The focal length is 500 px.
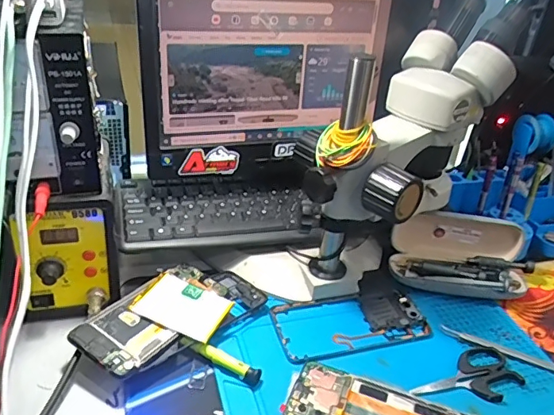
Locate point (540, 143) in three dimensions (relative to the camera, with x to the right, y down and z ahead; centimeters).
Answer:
(36.8, -9.0, 68.7)

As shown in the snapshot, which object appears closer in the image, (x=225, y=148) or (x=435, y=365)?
(x=435, y=365)

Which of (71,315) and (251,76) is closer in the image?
(71,315)

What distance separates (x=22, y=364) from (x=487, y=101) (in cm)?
53.6

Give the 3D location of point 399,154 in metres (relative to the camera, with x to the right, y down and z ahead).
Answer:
(0.145, -0.063, 0.584)

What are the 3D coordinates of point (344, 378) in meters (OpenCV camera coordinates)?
(0.063, 0.158, 0.460)

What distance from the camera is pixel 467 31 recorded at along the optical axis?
0.55 meters

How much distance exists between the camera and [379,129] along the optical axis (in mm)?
613

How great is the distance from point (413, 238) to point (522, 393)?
21.1 cm

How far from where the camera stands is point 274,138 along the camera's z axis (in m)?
0.60

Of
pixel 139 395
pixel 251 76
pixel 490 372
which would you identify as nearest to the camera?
pixel 139 395

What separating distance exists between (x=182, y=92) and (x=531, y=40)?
50.5 centimetres

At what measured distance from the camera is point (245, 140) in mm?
590

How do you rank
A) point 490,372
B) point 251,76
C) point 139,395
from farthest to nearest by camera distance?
point 251,76 > point 490,372 > point 139,395

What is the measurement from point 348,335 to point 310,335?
0.04 metres

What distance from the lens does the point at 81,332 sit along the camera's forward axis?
453 mm

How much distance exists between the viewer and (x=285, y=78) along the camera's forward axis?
0.57 m

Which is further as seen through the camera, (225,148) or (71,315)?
(225,148)

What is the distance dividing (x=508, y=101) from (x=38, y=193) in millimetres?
628

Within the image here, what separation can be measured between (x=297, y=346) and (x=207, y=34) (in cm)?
33.7

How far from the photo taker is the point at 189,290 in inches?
20.47

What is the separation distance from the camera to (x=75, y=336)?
1.469 feet

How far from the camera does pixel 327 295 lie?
1.817 ft
